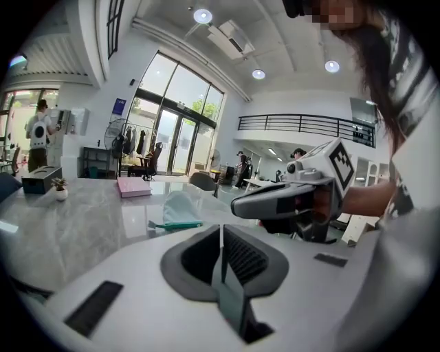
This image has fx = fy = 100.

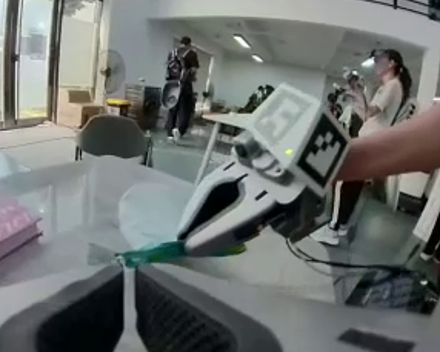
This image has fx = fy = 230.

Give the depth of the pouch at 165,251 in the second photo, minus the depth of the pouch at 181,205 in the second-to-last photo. -18.0 cm
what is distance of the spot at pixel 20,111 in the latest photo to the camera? Roughly 249.9 cm
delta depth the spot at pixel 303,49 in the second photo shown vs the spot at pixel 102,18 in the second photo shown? Roughly 145.7 cm
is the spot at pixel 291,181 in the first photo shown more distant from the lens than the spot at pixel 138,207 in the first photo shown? No
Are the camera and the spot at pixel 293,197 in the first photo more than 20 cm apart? No
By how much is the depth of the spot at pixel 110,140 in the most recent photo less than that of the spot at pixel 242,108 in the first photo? 381.4 cm
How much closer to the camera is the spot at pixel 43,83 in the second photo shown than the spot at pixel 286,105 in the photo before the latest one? 71.3 cm
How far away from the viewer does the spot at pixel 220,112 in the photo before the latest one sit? Roughly 431.7 cm
